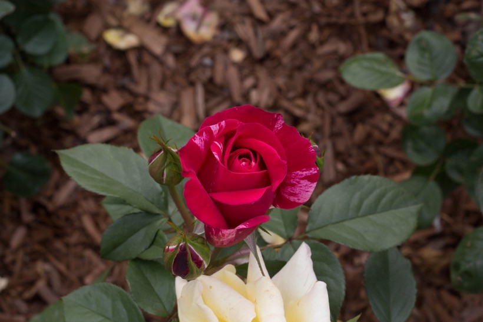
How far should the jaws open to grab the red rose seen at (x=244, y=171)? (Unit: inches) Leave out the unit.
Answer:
2.7
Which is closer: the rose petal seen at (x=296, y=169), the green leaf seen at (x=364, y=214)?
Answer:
rose petal
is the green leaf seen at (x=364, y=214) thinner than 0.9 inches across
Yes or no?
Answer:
No
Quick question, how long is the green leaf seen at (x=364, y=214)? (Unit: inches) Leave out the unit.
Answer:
3.0
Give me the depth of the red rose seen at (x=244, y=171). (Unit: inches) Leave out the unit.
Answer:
14.9
